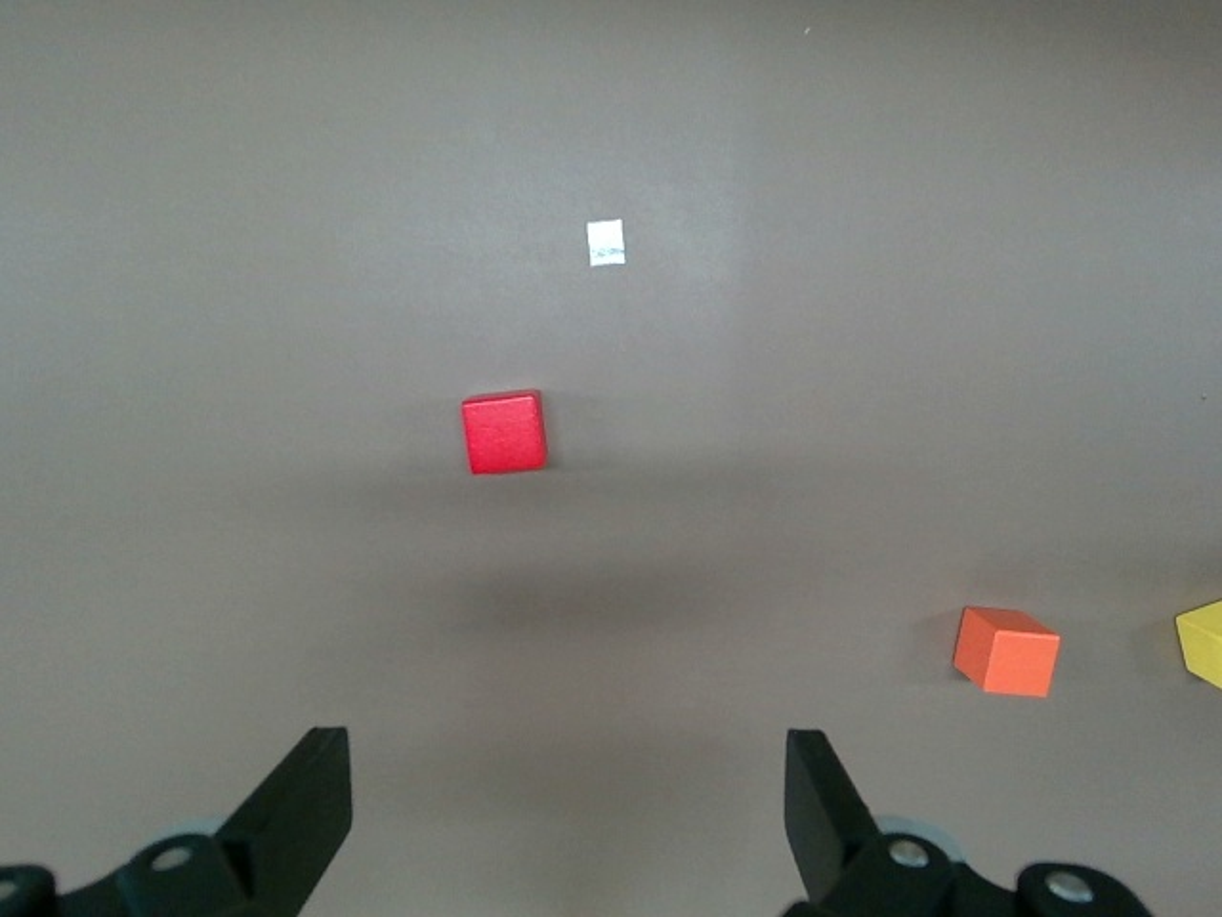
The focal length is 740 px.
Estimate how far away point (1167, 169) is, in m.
0.526
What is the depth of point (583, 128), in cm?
50.1
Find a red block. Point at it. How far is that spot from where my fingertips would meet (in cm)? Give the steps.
Where the fingertips would meet: at (570, 746), depth ≈ 16.4 cm
Red block: at (506, 440), depth ≈ 48.9 cm
Forward = object depth − fingertip depth = 48.9 − 16.4 = 32.5 cm
Right of the fingertips ≈ -6.2 cm
Down from the fingertips ≈ -8.0 cm
Straight-line distance = √(forward² + right² + down²) = √(32.5² + (-6.2)² + (-8.0)²) = 34.0 cm
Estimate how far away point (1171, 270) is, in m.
0.540
